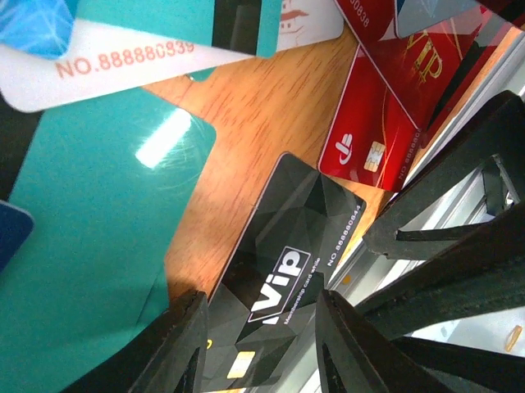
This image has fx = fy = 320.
Query: Which object is farther from the gripper's fingertips in 3D space, the teal card at <111, 167> or the black VIP card at <296, 237>?
Result: The teal card
Query: Which way, left or right, should the red card at <372, 141> be dragged across the image to reach the teal card at <111, 167>?
Result: Left
Query: On screen, must the red card at <372, 141> move down or up to reach the black VIP card at <296, 237>?
Result: Down
Query: If we drive the gripper forward 3 in, do the fingertips go past the point where they'd be even with the red card at <372, 141>?
Result: Yes
